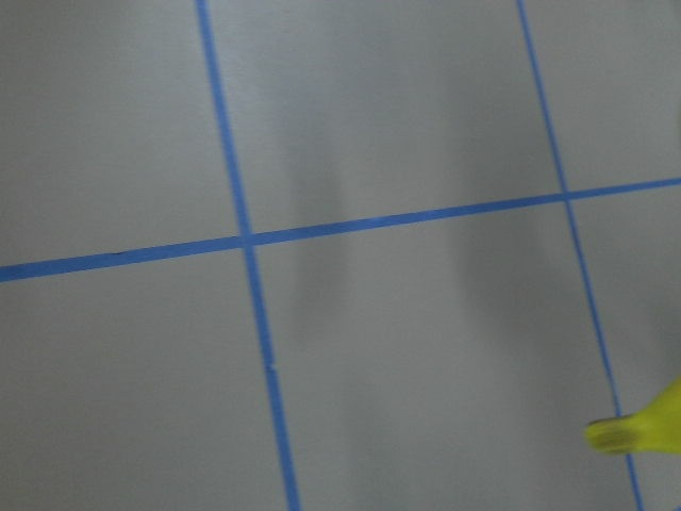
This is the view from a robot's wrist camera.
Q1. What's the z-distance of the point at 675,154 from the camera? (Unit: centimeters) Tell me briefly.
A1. Roughly 68.4 cm from the viewpoint.

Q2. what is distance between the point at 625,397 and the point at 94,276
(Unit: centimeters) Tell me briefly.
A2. ~55.8 cm

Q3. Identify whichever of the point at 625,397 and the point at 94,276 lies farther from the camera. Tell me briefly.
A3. The point at 625,397 is further away.

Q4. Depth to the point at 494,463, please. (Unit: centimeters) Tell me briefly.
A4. Depth: 46.4 cm.

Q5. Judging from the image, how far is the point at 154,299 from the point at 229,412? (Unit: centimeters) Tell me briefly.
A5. Close to 9.9 cm.

